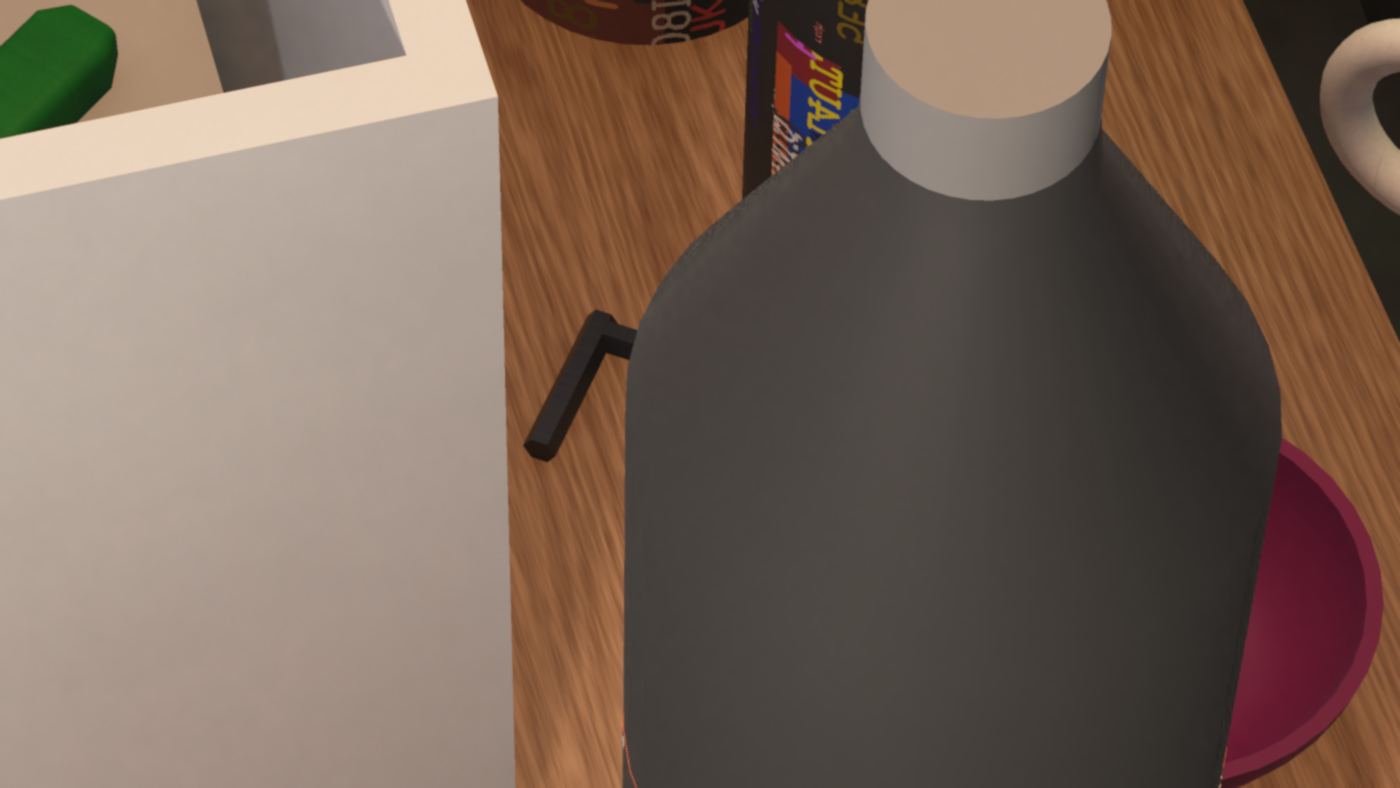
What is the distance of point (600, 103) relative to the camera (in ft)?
3.381

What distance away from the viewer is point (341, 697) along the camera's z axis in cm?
86.1

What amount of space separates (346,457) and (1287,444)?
0.706ft

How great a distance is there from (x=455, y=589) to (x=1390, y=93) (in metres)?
0.275

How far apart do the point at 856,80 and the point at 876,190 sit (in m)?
0.287

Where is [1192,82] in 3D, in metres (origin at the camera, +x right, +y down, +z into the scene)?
(0.097, -0.062, 1.036)

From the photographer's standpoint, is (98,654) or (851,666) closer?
(851,666)

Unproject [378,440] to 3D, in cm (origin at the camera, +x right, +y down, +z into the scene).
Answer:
(-4.9, 0.7, 80.6)

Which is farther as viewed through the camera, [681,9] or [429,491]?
[681,9]

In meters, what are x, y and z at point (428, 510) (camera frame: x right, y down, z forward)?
(-0.043, 0.018, 0.825)

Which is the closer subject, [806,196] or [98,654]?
[806,196]

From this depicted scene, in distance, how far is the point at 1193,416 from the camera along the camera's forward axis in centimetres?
67.6

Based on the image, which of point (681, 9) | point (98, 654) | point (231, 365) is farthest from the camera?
point (681, 9)

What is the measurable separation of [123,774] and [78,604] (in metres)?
0.052

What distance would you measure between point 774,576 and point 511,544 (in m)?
0.295

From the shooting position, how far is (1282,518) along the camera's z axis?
954 mm

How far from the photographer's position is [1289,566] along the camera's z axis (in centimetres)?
95.4

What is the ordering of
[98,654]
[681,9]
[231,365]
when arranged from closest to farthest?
[231,365] < [98,654] < [681,9]

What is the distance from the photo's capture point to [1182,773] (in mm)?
723

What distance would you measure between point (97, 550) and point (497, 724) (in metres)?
0.098

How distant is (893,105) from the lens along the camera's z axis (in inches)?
25.03

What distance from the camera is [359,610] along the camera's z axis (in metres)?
0.842

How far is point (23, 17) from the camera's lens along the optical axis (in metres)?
1.037
